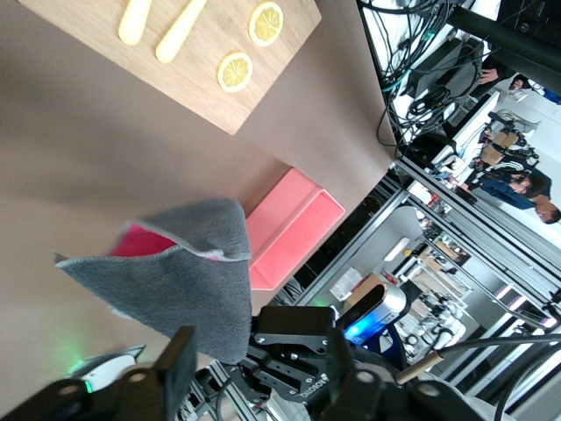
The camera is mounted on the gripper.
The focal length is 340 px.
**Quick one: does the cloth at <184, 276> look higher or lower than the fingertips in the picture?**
higher

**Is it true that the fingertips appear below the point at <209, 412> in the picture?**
no

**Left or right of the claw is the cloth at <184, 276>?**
left

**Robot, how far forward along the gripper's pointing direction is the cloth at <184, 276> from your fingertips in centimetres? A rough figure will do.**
14 cm

